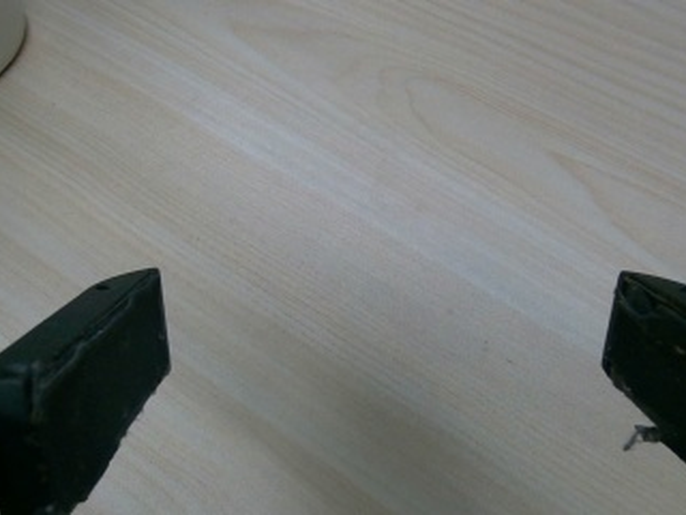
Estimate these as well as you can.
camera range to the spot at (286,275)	175 mm.
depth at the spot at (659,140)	197 mm.
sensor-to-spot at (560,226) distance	183 mm.
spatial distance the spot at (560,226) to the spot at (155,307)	156 mm.
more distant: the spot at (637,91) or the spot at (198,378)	The spot at (637,91).
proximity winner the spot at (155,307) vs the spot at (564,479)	The spot at (155,307).
